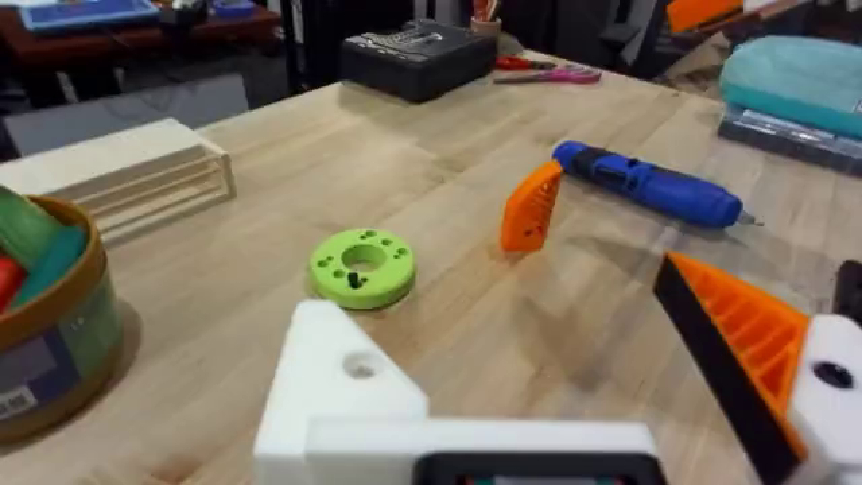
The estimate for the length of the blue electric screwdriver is 23 cm.
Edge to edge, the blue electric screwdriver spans 4 cm.
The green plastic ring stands 3 cm high.
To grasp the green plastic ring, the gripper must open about 9 cm.
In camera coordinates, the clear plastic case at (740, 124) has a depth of 69 cm.
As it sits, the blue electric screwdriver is 4 cm tall.
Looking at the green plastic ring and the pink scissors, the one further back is the pink scissors.
